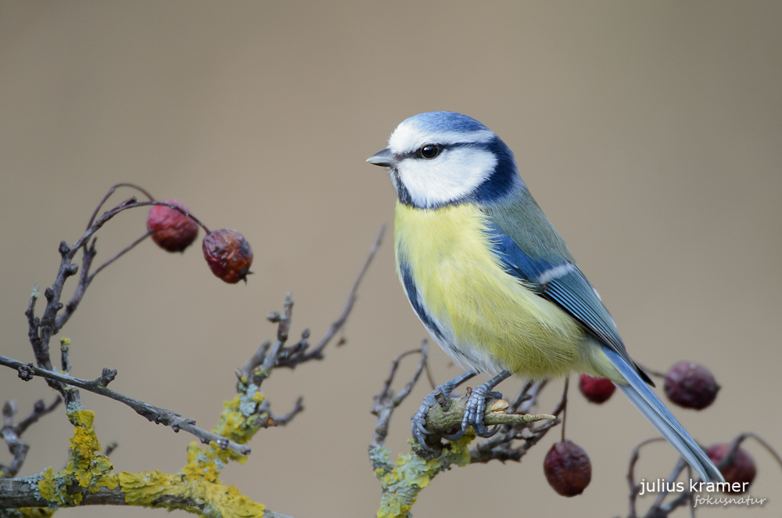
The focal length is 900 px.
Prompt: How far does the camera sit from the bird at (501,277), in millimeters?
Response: 198 mm.

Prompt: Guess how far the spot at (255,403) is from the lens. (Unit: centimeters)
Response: 16.8 cm.

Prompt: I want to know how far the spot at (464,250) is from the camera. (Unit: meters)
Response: 0.198 m.

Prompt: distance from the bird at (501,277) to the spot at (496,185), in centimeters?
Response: 2.7 cm.

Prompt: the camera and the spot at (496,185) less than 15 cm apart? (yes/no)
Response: No.

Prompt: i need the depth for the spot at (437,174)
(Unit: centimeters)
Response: 21.0 cm.

